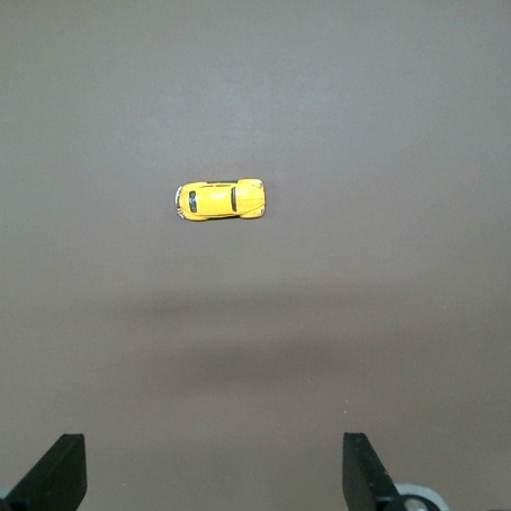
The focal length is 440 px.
Quick one: fingertip distance to the yellow beetle car located at 200,202 (meters)? Answer: About 0.393 m.
